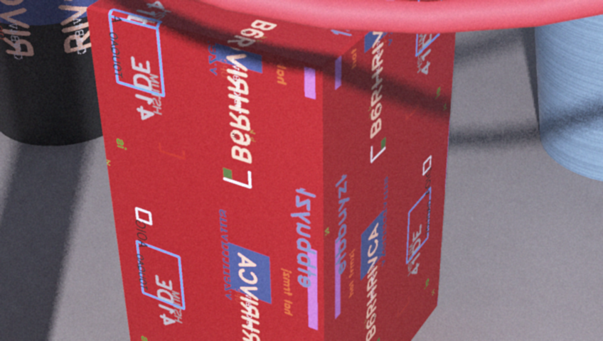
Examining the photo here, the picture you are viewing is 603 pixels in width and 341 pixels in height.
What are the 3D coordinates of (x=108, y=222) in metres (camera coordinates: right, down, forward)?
(-0.072, 0.019, 0.418)

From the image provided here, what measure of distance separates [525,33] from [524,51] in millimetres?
19

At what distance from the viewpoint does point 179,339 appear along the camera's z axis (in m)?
0.329

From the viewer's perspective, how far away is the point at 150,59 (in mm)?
278

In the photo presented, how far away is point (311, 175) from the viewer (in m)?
0.269

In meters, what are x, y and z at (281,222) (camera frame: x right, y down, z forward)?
(-0.005, 0.013, 0.282)

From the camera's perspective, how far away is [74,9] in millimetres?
434

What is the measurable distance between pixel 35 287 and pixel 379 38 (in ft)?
0.571

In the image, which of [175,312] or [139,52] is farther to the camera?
[175,312]

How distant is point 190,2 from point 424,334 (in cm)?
14.3

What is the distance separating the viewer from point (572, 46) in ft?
1.335

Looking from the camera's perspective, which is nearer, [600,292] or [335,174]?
[335,174]

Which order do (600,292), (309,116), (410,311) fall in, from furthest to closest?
(600,292)
(410,311)
(309,116)

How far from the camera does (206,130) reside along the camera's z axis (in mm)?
280

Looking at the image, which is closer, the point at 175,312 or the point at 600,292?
the point at 175,312

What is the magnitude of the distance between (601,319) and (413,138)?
0.344 ft

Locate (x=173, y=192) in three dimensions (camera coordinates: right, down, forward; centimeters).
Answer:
(-3.4, 0.6, 29.8)

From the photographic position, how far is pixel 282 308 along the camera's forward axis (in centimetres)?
29.8

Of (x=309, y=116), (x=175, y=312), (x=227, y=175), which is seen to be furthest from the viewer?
(x=175, y=312)

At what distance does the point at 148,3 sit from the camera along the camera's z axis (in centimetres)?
28.1

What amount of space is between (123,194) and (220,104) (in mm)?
52

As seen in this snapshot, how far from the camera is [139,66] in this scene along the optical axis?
281mm

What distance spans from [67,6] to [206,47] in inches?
7.16
